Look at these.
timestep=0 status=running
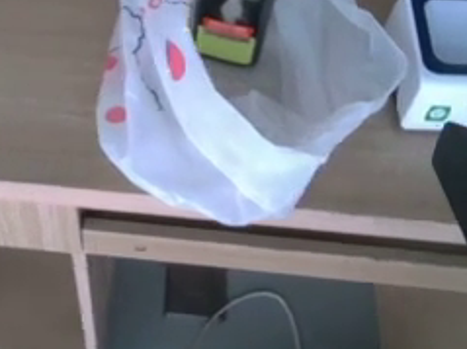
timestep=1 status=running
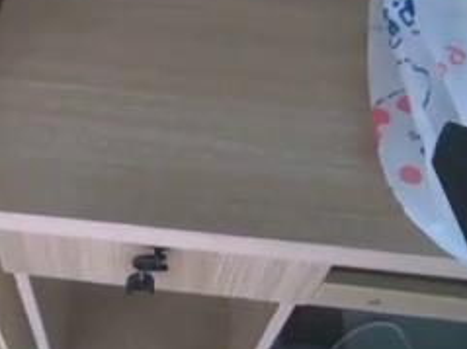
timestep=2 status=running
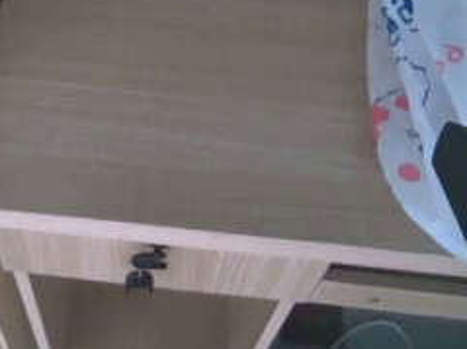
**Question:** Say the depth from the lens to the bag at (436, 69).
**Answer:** Depth: 483 millimeters.

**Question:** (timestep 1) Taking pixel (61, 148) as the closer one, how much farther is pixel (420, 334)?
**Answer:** 716 millimeters.

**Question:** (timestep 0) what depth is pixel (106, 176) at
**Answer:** That's 481 millimeters.

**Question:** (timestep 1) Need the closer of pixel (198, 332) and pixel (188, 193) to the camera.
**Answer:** Pixel (188, 193) is the nearer one.

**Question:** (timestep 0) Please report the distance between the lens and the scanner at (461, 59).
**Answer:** Maybe 528 millimeters.

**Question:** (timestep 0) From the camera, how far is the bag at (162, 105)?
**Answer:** Depth: 457 millimeters.

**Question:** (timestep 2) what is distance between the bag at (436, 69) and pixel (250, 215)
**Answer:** They're about 163 millimeters apart.

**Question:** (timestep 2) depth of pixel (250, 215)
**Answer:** Estimated at 483 millimeters.

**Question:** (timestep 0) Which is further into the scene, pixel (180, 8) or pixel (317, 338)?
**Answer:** Pixel (317, 338) is the farther one.

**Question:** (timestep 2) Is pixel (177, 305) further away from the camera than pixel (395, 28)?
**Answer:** Yes

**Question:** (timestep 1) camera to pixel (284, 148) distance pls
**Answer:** 524 millimeters or so.

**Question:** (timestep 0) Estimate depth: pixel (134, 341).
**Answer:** That's 1100 millimeters.

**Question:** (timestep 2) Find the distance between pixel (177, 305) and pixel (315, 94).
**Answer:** Somewhere around 572 millimeters.

